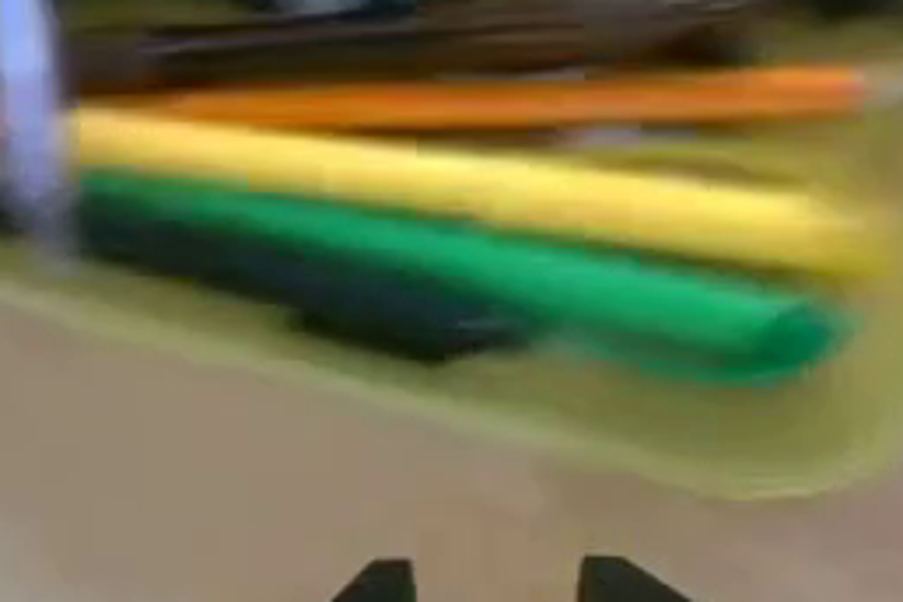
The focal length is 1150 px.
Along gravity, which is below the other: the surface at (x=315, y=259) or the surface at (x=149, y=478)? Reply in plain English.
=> The surface at (x=149, y=478) is lower.
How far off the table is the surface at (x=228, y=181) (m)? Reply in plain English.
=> It's 0.020 m up.
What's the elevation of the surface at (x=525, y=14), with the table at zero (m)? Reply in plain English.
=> Its height is 0.016 m.
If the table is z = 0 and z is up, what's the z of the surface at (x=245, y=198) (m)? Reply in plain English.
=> Its height is 0.020 m.
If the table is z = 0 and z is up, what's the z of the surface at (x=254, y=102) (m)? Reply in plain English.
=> Its height is 0.015 m.
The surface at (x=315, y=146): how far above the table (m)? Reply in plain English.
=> It's 0.019 m up.
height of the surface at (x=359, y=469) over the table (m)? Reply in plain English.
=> It's 0.000 m up.
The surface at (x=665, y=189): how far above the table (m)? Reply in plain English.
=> It's 0.018 m up.
